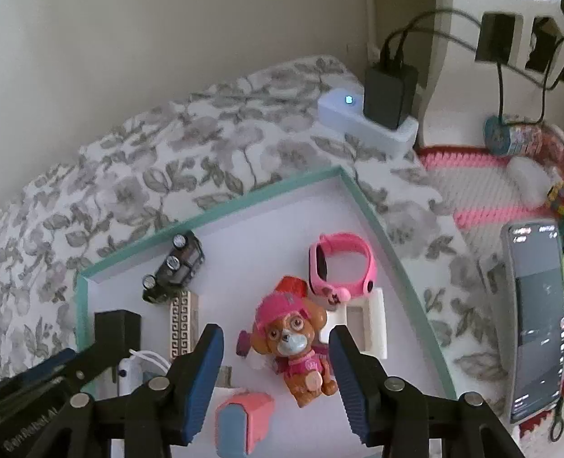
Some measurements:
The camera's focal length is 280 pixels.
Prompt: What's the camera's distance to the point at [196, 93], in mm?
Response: 416mm

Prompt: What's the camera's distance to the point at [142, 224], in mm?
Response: 292mm

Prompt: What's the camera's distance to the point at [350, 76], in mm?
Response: 376mm

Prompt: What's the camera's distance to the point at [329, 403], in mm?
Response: 174mm

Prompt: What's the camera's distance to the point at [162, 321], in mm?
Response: 226mm

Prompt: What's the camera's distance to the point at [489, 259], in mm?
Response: 208mm

